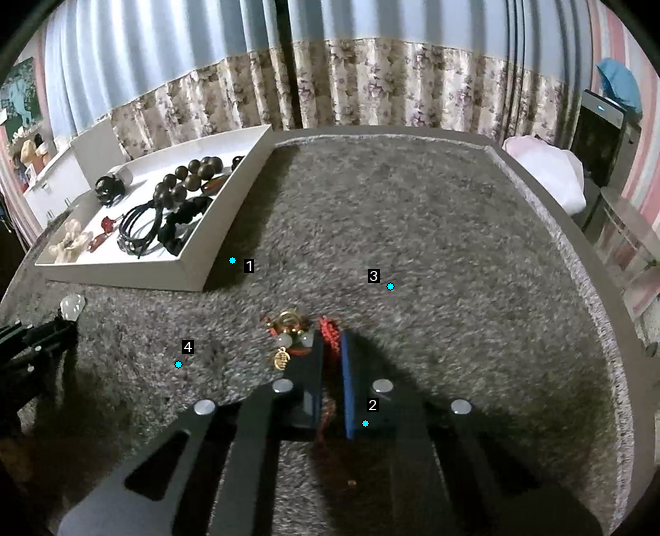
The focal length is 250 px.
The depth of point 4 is 12.3 cm.
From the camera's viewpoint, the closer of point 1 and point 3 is point 3.
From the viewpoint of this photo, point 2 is 6.5 cm away.
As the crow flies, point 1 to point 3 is 11.2 cm.
